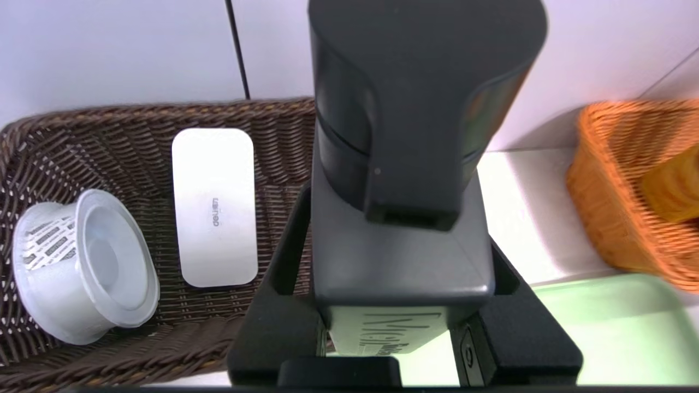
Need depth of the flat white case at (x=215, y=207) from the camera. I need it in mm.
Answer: Approximately 281 millimetres.
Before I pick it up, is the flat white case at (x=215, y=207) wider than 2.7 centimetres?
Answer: yep
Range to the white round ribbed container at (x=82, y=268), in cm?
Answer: Depth: 22.1 centimetres.
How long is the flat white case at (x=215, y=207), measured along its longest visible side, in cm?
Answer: It measures roughly 13.1 centimetres.
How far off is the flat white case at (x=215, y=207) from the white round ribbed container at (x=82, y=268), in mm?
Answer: They're about 94 millimetres apart.
